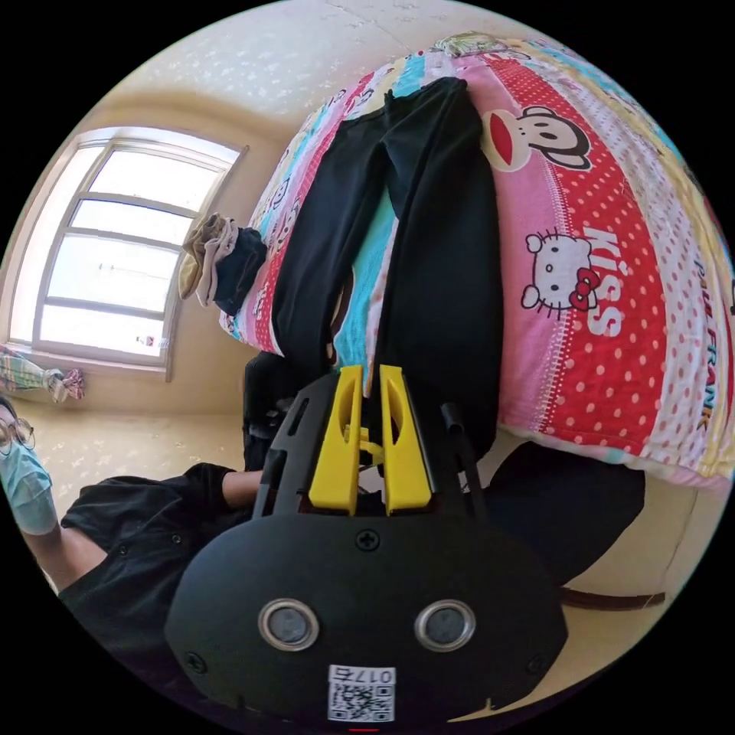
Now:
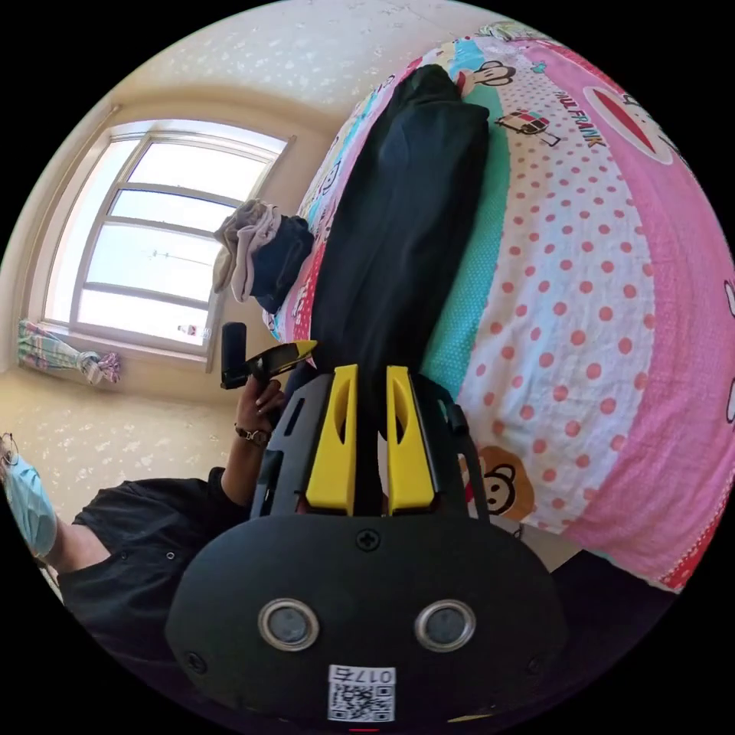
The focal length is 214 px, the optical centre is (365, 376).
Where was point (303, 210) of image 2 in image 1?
[255, 222]
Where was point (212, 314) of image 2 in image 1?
[168, 323]
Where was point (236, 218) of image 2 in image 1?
[202, 231]
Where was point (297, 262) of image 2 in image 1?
[253, 269]
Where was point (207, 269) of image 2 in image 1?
[162, 282]
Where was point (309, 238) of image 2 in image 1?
[263, 249]
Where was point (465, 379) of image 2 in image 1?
[366, 326]
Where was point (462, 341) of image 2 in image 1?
[363, 307]
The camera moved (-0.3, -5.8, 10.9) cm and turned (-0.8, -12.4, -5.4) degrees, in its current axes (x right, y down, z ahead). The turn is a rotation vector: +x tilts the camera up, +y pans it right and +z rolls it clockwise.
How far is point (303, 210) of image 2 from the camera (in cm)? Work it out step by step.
Same point in image 1: (255, 222)
Lens distortion: too large to triangulate
Estimated depth ~ 66.6 cm
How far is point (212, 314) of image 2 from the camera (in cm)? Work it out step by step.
Same point in image 1: (168, 323)
Lens distortion: too large to triangulate
Estimated depth ~ 109.0 cm
